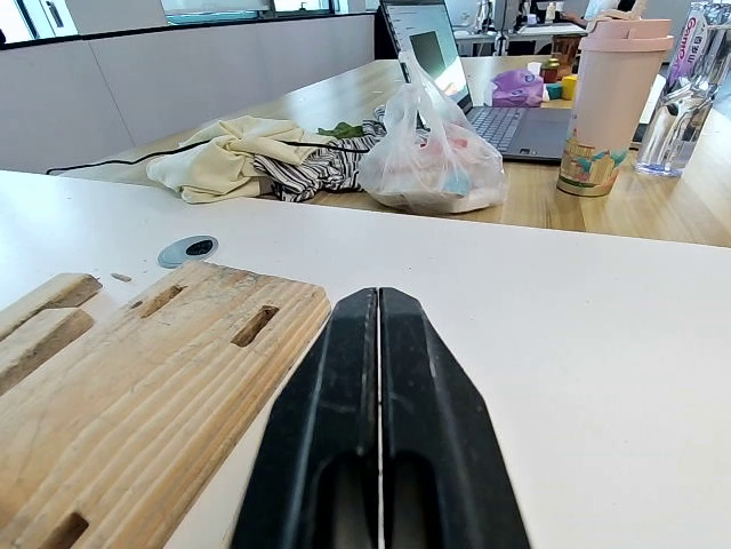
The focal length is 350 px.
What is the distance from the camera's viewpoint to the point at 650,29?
0.329 m

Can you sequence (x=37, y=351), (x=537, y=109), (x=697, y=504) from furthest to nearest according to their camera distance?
(x=537, y=109) > (x=37, y=351) > (x=697, y=504)

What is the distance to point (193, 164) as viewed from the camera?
1.453ft

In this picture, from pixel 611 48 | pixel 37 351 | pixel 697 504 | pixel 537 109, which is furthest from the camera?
pixel 537 109

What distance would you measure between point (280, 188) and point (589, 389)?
44.0 cm

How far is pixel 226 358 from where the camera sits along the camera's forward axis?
0.696 ft

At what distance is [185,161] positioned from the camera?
0.453 meters

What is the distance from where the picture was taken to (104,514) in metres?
0.146

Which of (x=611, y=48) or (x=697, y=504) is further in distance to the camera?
(x=611, y=48)

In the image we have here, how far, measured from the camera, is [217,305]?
0.828 ft

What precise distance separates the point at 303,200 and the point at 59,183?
0.430 metres

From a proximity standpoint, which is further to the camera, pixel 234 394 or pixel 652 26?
pixel 652 26

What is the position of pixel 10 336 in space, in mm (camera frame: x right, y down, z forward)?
(-272, 39, 257)

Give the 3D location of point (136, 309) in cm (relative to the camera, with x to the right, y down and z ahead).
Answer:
(-17.5, 1.8, 25.6)

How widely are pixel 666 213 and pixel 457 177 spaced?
0.772 feet

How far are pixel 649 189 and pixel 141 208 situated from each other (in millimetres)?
660

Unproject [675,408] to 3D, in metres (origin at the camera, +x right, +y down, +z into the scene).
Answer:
(0.171, 0.070, 0.196)

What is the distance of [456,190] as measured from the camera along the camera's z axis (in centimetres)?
39.7

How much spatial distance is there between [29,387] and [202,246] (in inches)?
8.02

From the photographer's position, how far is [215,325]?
0.776 feet

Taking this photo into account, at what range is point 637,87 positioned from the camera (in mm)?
354

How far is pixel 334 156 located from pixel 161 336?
0.391 m
